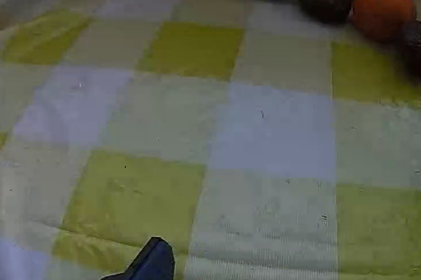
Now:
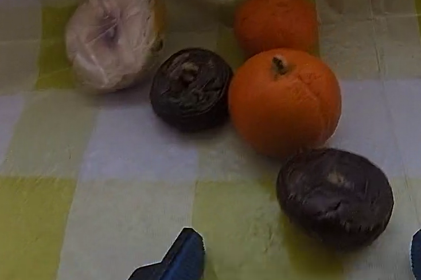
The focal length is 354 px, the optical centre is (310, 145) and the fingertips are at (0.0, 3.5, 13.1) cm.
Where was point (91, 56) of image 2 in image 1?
out of view
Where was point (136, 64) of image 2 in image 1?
out of view
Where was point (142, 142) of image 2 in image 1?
[294, 20]
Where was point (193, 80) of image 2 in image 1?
out of view
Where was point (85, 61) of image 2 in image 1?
out of view
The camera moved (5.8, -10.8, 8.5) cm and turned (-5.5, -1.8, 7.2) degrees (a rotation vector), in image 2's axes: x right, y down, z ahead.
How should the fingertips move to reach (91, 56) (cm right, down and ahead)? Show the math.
In image 1: out of view, so can't triangulate
Depth ≈ 15.0 cm
Right of the camera ≈ -11.1 cm
Down from the camera ≈ -4.5 cm
From the fingertips = (right, down, depth) − fingertips = (-11.1, -4.5, 15.0) − (0.0, 3.5, 13.1) = (-11.1, -8.0, 1.9) cm
Between the fingers? no
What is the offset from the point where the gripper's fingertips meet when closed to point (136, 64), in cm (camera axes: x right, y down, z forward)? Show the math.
In image 1: out of view, so can't triangulate
Depth ≈ 14.9 cm
Right of the camera ≈ -8.2 cm
Down from the camera ≈ -3.8 cm
From the fingertips = (right, down, depth) − fingertips = (-8.2, -3.8, 14.9) − (0.0, 3.5, 13.1) = (-8.2, -7.3, 1.8) cm
Between the fingers? no
